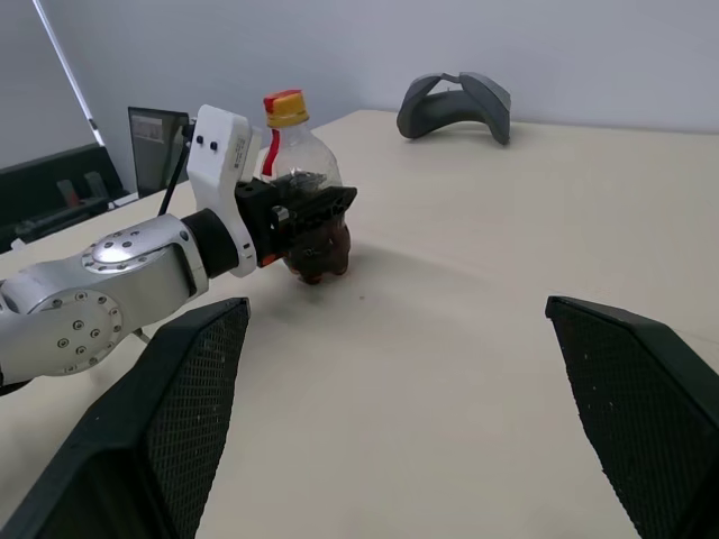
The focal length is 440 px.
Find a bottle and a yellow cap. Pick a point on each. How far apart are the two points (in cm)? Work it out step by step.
Bottle: pixel (298, 160), depth ≈ 33.9 cm
Yellow cap: pixel (285, 109), depth ≈ 32.5 cm
Difference across the image ≈ 3.5 cm
Depth difference = 33.9 - 32.5 = 1.4 cm
Straight-line distance = √(difference across the image² + depth difference²) = √(3.5² + 1.4²) = 3.8 cm
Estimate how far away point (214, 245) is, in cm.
29.8
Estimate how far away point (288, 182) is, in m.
0.334
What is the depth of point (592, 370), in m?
0.084
